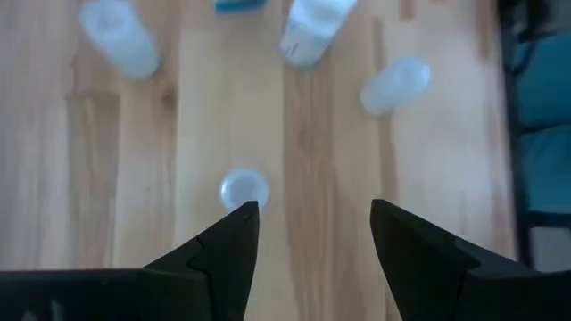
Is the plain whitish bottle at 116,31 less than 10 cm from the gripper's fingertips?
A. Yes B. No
B
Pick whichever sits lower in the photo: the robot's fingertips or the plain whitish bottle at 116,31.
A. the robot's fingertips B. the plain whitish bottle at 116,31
A
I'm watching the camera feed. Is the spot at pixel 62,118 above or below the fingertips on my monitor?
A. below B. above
B
